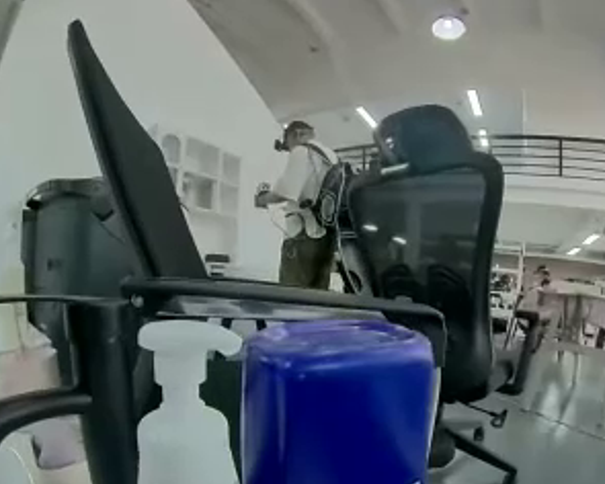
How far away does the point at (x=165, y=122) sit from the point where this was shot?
2666 mm.
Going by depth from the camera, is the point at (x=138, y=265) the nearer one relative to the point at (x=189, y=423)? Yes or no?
No.
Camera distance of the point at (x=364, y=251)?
1021 mm.
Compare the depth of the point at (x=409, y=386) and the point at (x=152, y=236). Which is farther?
The point at (x=152, y=236).
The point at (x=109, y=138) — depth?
317 mm.
